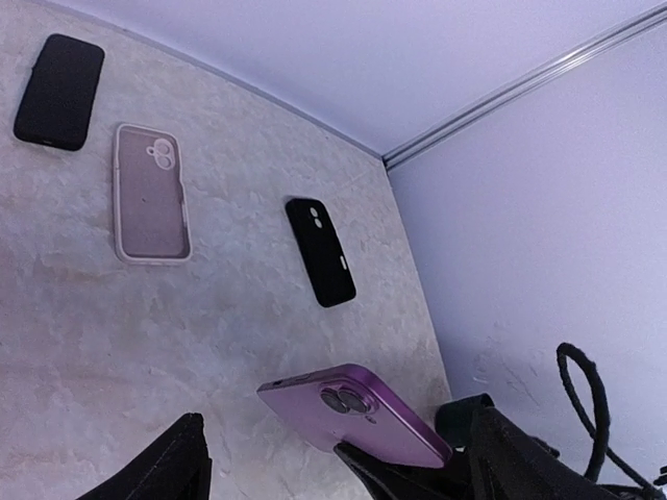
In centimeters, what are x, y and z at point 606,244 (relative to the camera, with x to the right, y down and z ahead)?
(50.5, -1.2, 55.7)

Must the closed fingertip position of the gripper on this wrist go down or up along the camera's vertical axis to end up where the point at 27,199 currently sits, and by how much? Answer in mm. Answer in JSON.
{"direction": "up", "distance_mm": 93}

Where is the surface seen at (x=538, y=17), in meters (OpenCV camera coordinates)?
(0.373, -0.429, 0.509)

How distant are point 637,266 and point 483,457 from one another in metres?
0.666

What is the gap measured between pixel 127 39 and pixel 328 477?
0.584 metres

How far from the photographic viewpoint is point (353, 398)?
15.3cm

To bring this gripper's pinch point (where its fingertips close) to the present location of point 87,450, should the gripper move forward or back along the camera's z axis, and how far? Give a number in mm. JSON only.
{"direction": "forward", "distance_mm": 103}

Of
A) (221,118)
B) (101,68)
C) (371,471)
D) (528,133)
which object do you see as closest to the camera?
(371,471)

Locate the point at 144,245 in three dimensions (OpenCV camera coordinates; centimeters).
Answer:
(-17.4, -0.5, 30.6)

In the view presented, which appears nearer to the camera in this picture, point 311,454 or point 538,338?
point 311,454

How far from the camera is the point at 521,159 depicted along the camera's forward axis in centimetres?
68.6

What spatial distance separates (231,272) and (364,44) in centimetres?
42.1

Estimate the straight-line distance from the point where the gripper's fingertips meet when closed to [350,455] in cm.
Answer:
12.4

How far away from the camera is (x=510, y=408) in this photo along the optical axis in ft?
2.070

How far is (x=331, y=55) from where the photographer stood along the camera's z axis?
54.4 centimetres

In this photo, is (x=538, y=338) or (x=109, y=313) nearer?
(x=109, y=313)

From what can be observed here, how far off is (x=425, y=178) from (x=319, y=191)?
1.188 feet

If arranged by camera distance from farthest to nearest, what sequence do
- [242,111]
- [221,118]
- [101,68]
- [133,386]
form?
[242,111] > [221,118] > [101,68] > [133,386]

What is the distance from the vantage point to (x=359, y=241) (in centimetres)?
60.0

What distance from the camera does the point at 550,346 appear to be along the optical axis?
0.602m

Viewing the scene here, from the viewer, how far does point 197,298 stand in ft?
1.088

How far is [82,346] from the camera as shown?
230 millimetres

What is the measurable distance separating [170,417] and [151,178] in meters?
0.227

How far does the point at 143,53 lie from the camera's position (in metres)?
0.381

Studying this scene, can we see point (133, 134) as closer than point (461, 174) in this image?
Yes

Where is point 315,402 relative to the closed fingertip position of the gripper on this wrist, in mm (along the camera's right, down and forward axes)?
(-12, 30, 90)

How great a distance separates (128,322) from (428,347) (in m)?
0.520
